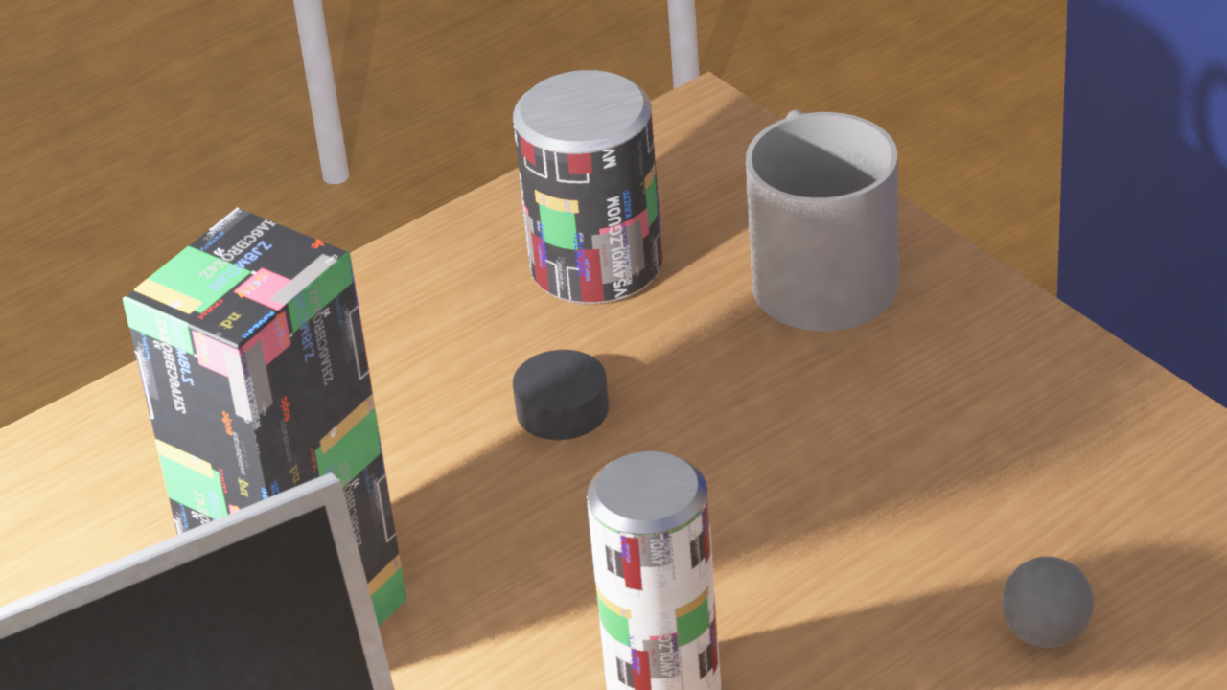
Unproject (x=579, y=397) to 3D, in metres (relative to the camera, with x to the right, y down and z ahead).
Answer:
(-0.018, 0.027, 1.495)

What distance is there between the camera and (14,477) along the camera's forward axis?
150.9 cm

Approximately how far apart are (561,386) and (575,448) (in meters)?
0.033

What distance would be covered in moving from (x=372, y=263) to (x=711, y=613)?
1.326ft

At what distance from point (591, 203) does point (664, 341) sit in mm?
85

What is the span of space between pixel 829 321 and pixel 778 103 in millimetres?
1585

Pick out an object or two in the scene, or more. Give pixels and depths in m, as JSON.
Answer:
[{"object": "can", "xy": [589, 186], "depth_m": 1.530}, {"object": "ball", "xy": [1047, 602], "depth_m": 1.336}]

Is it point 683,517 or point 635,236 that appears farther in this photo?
point 635,236

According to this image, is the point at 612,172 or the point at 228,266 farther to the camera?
the point at 612,172

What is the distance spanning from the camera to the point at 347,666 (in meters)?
1.215

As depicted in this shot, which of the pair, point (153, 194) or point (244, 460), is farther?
point (153, 194)

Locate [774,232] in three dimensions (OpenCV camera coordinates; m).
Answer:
(0.085, -0.059, 1.526)

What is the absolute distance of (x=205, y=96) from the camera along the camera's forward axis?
3203 mm

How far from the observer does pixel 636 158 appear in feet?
5.034

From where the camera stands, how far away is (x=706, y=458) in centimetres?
148.3

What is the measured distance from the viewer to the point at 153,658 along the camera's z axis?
3.840ft

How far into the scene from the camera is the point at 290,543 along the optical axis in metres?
1.181

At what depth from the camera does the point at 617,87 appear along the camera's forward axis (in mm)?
1552
